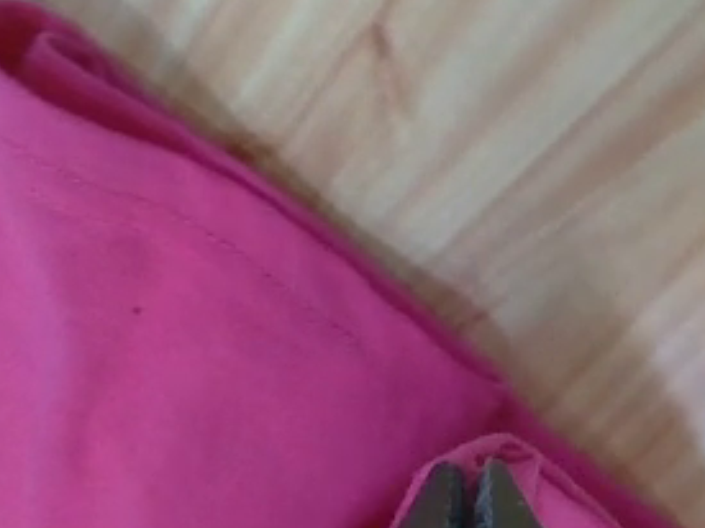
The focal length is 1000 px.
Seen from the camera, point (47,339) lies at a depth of 9 in.
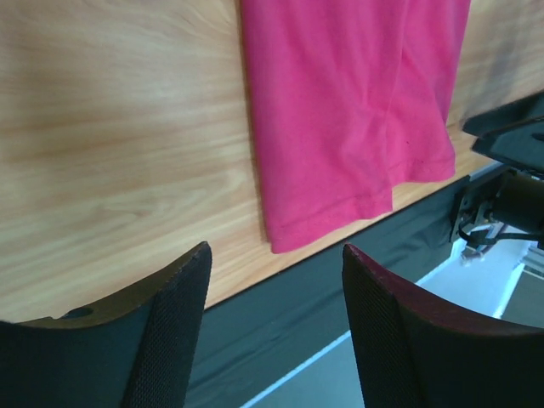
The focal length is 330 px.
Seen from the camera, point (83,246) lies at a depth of 6 in.
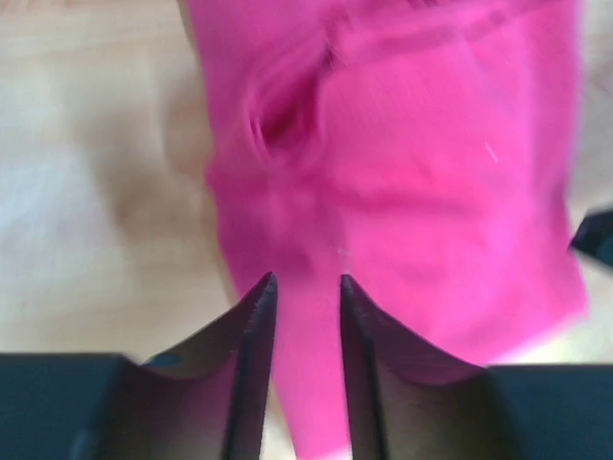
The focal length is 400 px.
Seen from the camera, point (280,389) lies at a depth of 7 in.
